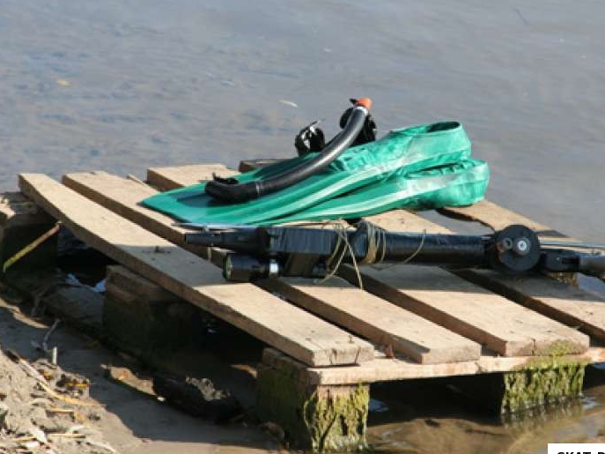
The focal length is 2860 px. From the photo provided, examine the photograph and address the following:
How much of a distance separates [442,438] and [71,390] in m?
1.40

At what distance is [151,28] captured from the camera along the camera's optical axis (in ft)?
70.0

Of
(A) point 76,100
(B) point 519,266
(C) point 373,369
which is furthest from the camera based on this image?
(A) point 76,100

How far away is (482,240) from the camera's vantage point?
12.0m

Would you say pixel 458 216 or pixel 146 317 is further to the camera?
pixel 458 216

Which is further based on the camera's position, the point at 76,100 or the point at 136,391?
the point at 76,100

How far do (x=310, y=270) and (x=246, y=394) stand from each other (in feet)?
2.04

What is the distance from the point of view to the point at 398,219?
43.9 feet

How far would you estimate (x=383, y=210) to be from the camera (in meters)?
13.4

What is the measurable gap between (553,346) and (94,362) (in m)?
1.89

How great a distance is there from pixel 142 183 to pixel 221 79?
17.0ft

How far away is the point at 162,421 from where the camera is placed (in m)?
10.4

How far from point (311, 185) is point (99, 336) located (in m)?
1.56

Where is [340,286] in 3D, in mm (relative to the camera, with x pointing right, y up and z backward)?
(154, -240, -11641)

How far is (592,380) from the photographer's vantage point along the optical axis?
478 inches

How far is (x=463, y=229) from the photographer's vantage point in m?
15.1

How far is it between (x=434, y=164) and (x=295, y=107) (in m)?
4.56

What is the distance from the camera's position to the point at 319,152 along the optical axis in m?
13.4

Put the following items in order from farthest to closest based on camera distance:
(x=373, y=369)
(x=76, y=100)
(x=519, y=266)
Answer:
(x=76, y=100) → (x=519, y=266) → (x=373, y=369)

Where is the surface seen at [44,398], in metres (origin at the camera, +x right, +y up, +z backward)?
(-0.93, -0.61, -10.27)

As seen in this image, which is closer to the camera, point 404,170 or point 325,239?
point 325,239

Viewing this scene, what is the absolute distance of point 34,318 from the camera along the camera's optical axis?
1250 centimetres

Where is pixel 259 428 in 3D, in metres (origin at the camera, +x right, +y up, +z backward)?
(-0.16, -0.73, -10.37)
